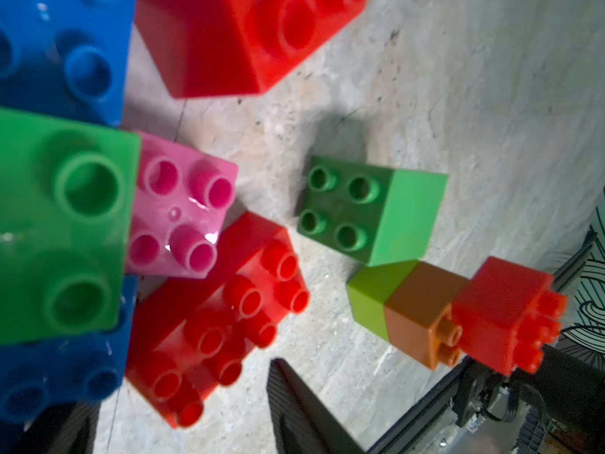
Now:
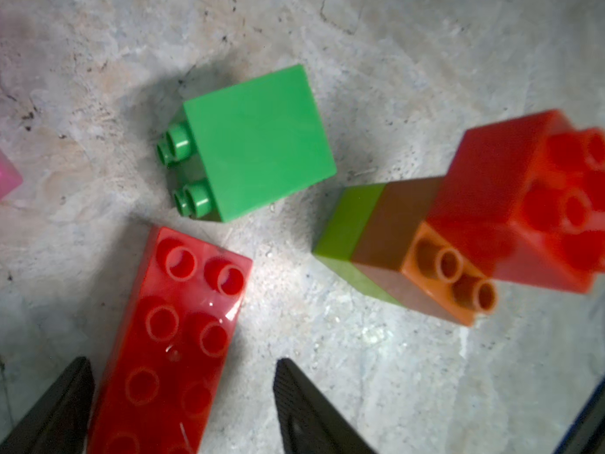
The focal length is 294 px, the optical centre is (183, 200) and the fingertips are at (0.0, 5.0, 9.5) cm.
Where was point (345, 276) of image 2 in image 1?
[355, 306]
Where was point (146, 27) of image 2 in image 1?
[345, 59]
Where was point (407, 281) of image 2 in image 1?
[422, 335]
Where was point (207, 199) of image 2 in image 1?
[363, 243]
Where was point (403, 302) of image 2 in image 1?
[391, 340]
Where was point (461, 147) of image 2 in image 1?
[484, 265]
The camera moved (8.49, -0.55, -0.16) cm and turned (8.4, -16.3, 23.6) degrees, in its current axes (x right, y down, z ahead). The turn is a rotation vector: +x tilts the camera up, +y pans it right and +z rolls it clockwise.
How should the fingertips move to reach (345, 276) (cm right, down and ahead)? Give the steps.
Match in image 1: (355, 306)
Lens distortion: small
With the camera's turn undone = (355, 306) rotated by (-8.4, 16.3, -23.6) degrees = (562, 267)
Shift in x = 562 − 345 = 217 px
Pixels from centre = 562 − 183 = 379 px
Depth = (focal length × move right − pixels from centre × move ahead) / shift = (294 × 8.49 − 379 × (-0.16)) / 217 = (2496.06 − (-60.64)) / 217 = 2556.7 / 217 = 11.8 cm
Right of the camera ≈ 6.5 cm
Down from the camera ≈ 2.9 cm
Offset = (right, down, depth) − fingertips = (6.5, 2.9, 11.8) − (0.0, 5.0, 9.5) = (6.5, -2.1, 2.3) cm
Is that point where the fingertips would close? no
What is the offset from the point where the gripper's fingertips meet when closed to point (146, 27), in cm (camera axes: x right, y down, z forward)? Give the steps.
Match in image 1: (345, 59)
Lens distortion: small
With the camera's turn undone = (345, 59) rotated by (-8.4, 16.3, -23.6) degrees = (379, 13)
Shift in x = 379 − 146 = 233 px
Pixels from centre = 379 − 183 = 196 px
Depth = (focal length × move right − pixels from centre × move ahead) / shift = (294 × 8.49 − 196 × (-0.16)) / 233 = (2496.06 − (-31.36)) / 233 = 2527.42 / 233 = 10.8 cm
Right of the camera ≈ -1.4 cm
Down from the camera ≈ -5.9 cm
Offset = (right, down, depth) − fingertips = (-1.4, -5.9, 10.8) − (0.0, 5.0, 9.5) = (-1.4, -10.9, 1.3) cm
Is that point where the fingertips would close? no
